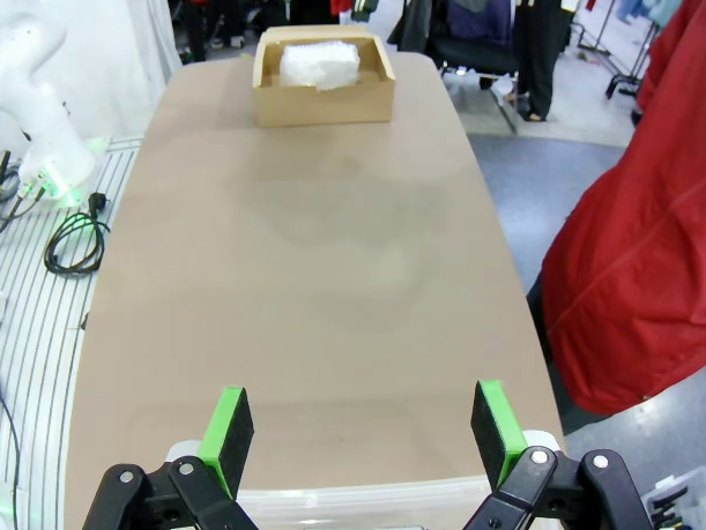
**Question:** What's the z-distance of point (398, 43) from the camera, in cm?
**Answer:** It's roughly 224.3 cm from the lens.

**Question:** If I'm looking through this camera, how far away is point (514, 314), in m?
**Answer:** I'd estimate 0.521 m.

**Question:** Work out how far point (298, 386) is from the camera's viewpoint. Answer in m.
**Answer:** Point (298, 386) sits about 0.460 m away.

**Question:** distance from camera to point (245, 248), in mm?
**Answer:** Approximately 567 mm.

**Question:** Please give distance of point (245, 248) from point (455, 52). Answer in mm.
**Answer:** Close to 1857 mm.

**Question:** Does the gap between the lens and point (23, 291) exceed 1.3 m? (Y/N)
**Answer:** N

